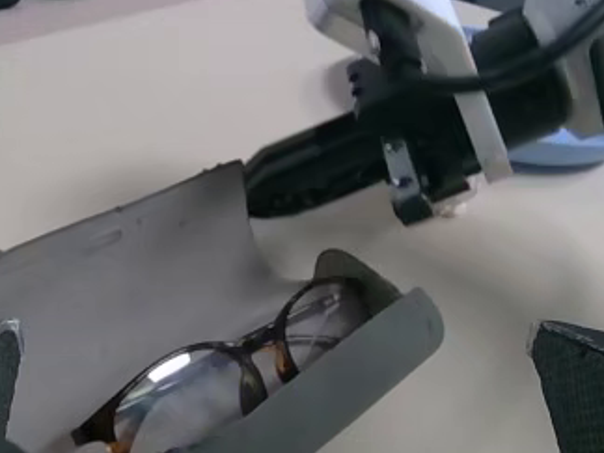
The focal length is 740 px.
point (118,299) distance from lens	266 millimetres
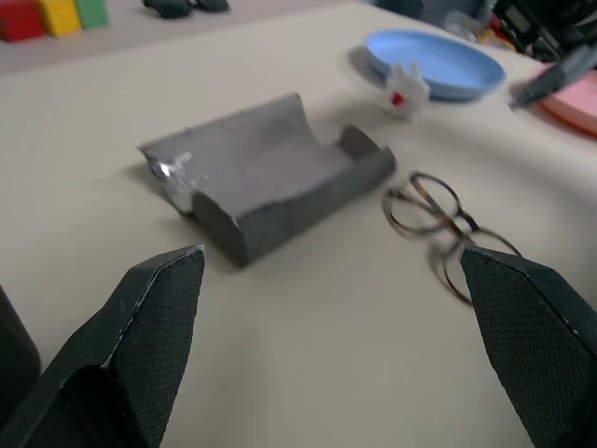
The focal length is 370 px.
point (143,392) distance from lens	64 millimetres
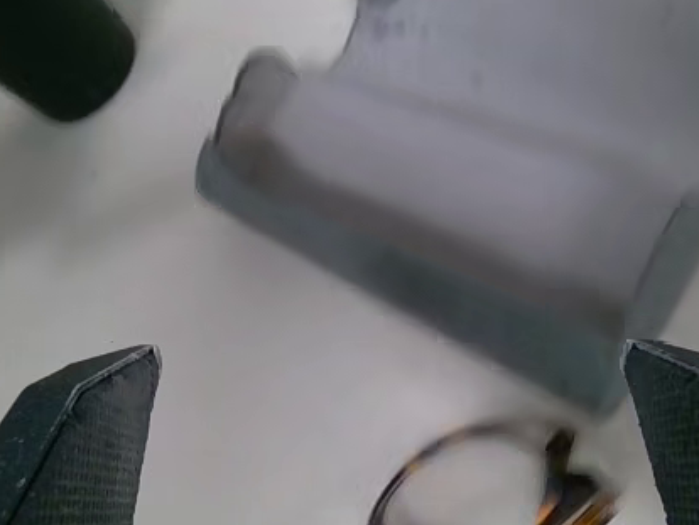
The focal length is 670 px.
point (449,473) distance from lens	178 millimetres
